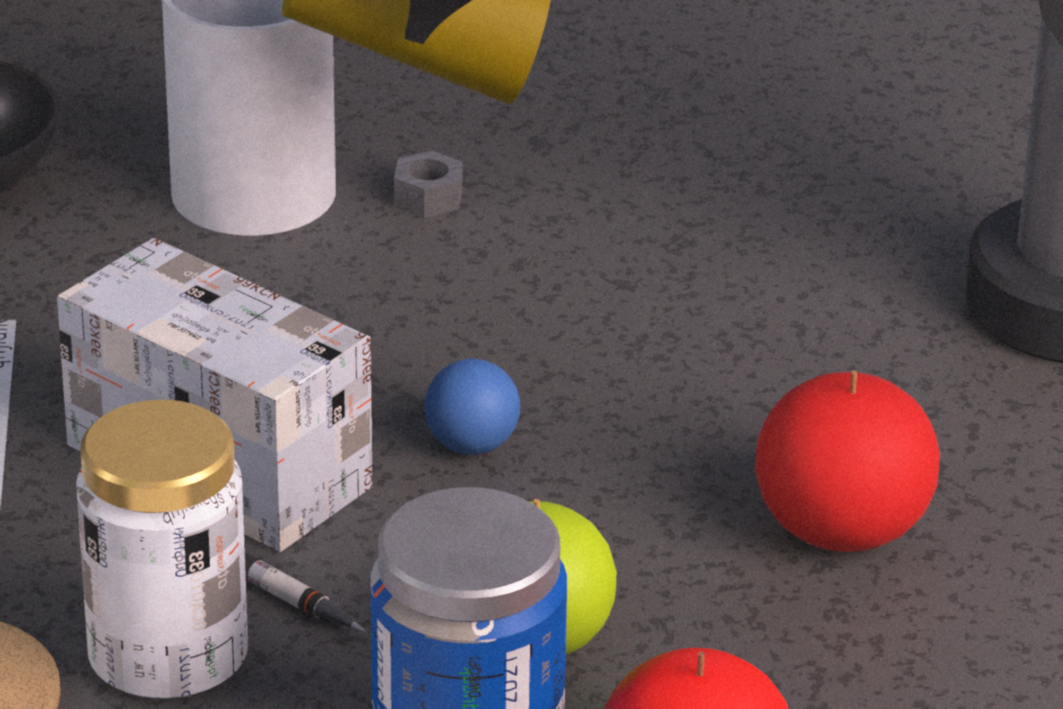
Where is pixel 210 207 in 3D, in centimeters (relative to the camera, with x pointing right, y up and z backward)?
(-15.7, 7.1, -178.2)

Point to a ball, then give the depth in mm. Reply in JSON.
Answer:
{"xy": [472, 406], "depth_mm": 1608}

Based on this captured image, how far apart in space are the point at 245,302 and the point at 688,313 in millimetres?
247

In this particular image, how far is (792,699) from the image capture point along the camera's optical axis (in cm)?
149.6

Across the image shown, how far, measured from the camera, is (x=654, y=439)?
1.65 m

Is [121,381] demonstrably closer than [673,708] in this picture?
No

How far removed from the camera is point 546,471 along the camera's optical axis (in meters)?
1.63

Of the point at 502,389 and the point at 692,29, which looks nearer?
the point at 502,389

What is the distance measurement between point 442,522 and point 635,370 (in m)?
0.30

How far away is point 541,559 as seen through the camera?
1.39 m

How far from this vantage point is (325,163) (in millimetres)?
1791

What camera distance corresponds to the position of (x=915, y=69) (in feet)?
6.34

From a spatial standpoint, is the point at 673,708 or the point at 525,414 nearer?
the point at 673,708

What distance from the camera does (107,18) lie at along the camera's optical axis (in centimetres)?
196.4

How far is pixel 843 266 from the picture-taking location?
1.77 m

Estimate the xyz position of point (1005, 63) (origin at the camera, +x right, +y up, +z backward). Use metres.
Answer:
(0.251, 0.154, -1.938)

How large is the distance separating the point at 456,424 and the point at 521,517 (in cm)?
20.2

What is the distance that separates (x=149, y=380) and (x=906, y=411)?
0.33 metres
